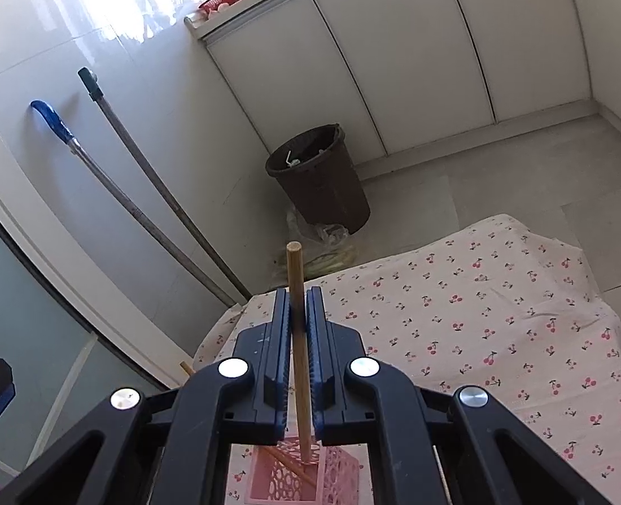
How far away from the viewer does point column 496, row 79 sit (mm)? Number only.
878
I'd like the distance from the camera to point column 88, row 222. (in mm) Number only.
555
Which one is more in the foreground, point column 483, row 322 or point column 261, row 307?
point column 483, row 322
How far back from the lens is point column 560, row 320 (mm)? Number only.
328
